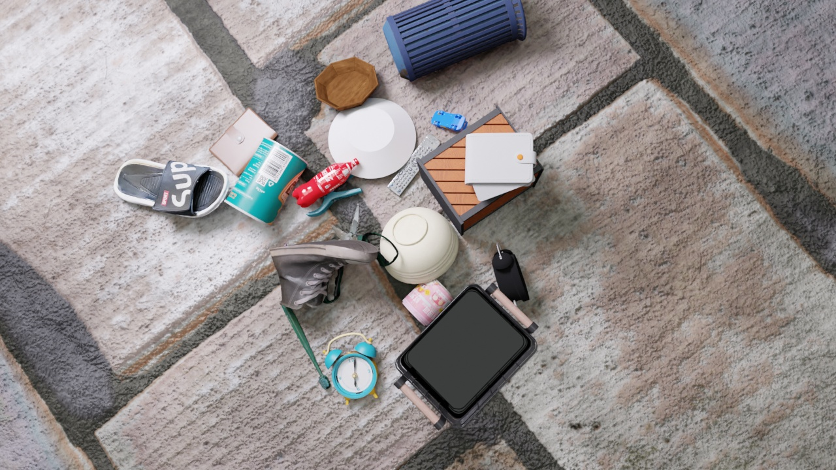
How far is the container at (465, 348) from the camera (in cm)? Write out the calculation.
Endpoints: (515, 306), (416, 405)
Actual size ≈ 25.0 cm
Size in pixels = √((515 − 416)² + (405 − 306)²) = 140 px
Focal length ≈ 600 px
Depth = focal length × actual size ÷ size in pixels = 600 × 25.0 ÷ 140 = 107.1 cm
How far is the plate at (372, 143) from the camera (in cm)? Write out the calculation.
Endpoints: (327, 138), (416, 138)
Actual size ≈ 17.4 cm
Size in pixels = 416 − 327 = 89 px
Depth = focal length × actual size ÷ size in pixels = 600 × 17.4 ÷ 89 = 117.3 cm
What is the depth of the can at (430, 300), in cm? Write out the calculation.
Endpoints: (411, 314), (442, 284)
Actual size ≈ 8.0 cm
Size in pixels = √((442 − 411)² + (314 − 284)²) = 43 px
Depth = focal length × actual size ÷ size in pixels = 600 × 8.0 ÷ 43 = 111.6 cm
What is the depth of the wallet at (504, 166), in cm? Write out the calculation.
Endpoints: (464, 164), (535, 164)
Actual size ≈ 12.0 cm
Size in pixels = 535 − 464 = 71 px
Depth = focal length × actual size ÷ size in pixels = 600 × 12.0 ÷ 71 = 101.4 cm
